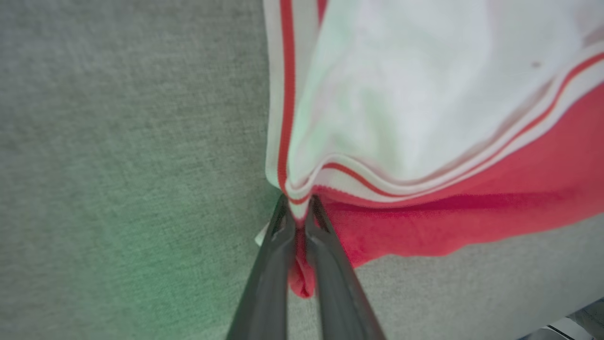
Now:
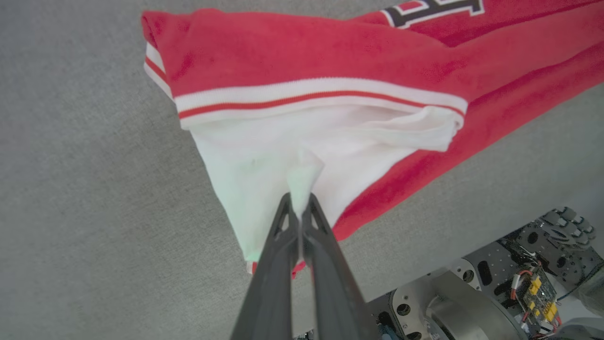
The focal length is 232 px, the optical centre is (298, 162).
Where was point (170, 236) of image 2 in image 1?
[146, 306]
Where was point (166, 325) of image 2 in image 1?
out of view
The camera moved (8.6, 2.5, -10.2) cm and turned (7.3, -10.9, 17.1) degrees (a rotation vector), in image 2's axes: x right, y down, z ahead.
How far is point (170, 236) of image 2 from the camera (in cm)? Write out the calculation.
Same point in image 1: (146, 306)
Lens distortion: small
Without the rotation = (146, 306) rotated by (-7.3, 10.9, -17.1) degrees = (242, 369)
Disparity in y = 369 − 236 = 133 px
Pixels from centre = 369 − 162 = 207 px
Depth = (focal length × move down − pixels from centre × move ahead) ÷ disparity = (232 × 2.5 − 207 × (-10.2)) ÷ 133 = (580 − (-2111.4)) ÷ 133 = 2691.4 ÷ 133 = 20.2 cm
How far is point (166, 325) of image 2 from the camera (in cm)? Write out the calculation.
Same point in image 1: out of view, so can't triangulate
Depth ≈ 21.2 cm
